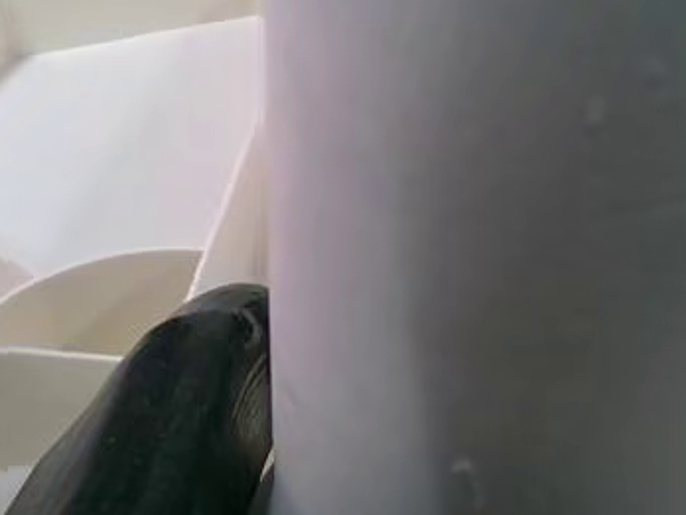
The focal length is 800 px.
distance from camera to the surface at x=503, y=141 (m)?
0.05 m from the camera.

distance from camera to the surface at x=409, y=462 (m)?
0.05 m from the camera.

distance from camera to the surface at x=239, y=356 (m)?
0.07 m from the camera.

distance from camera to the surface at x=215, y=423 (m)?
0.07 m from the camera.

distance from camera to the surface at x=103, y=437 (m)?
0.06 m from the camera.

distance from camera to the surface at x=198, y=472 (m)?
0.06 m from the camera.

